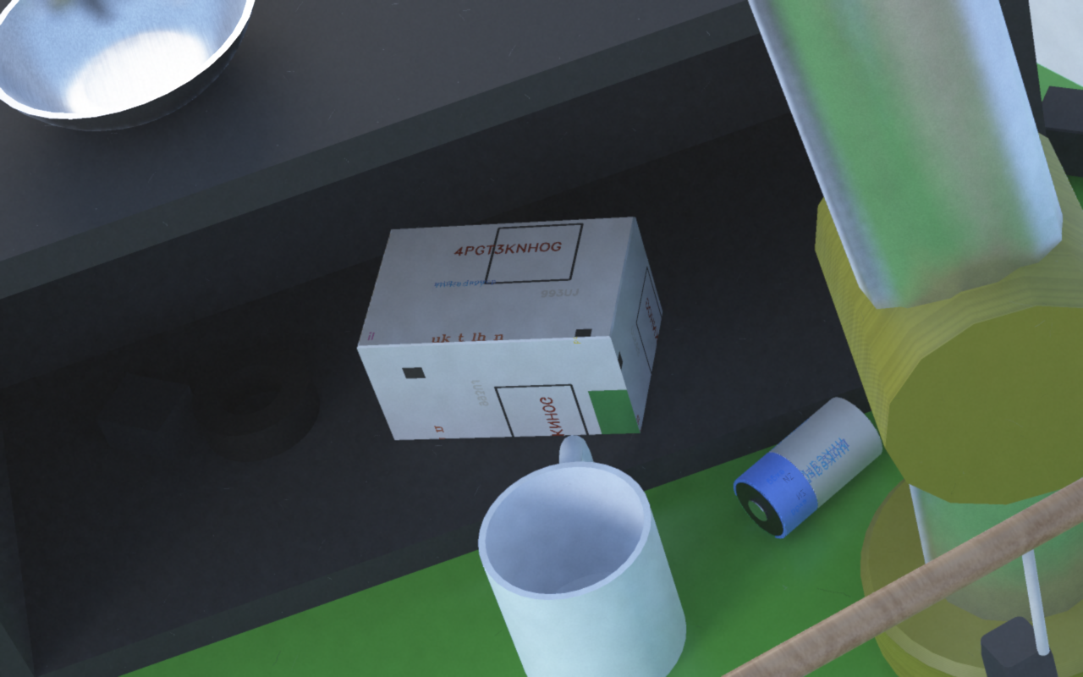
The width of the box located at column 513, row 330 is 99mm.
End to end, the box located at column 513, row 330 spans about 144mm.
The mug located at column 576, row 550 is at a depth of 1144mm.
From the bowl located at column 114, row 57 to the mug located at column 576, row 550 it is 292mm.
